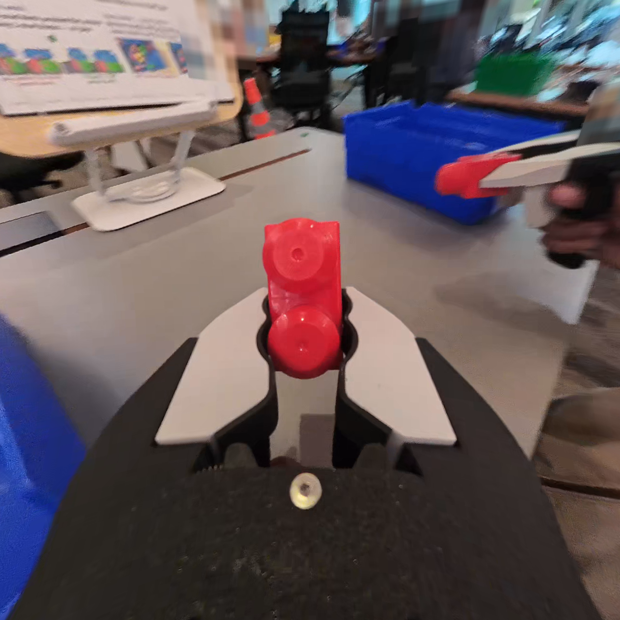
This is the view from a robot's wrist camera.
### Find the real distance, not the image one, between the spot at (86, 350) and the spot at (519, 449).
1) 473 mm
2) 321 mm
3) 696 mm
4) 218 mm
2

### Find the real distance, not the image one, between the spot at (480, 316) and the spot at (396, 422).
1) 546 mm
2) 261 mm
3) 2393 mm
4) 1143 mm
2

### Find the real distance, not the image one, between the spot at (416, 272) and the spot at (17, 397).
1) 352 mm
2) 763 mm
1

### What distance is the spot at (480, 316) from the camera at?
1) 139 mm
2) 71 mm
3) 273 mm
3

